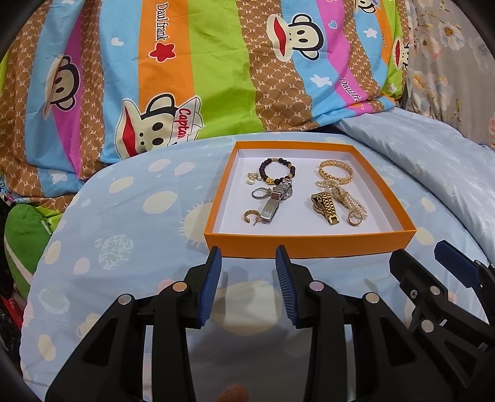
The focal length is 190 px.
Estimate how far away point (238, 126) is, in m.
0.394
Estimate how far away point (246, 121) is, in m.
0.395
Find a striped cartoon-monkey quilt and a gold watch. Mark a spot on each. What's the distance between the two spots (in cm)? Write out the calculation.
Striped cartoon-monkey quilt: pixel (186, 77), depth ≈ 35.8 cm
Gold watch: pixel (326, 205), depth ≈ 19.6 cm
Offset in the image plane ≈ 37.1 cm
Depth offset = 35.8 - 19.6 = 16.2 cm
Straight-line distance = √(offset in the image plane² + depth offset²) = √(37.1² + 16.2²) = 40.5 cm
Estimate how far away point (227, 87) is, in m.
0.382
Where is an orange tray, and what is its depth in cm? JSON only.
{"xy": [306, 245], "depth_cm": 14.8}
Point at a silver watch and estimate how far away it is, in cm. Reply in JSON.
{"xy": [275, 200], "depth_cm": 20.8}
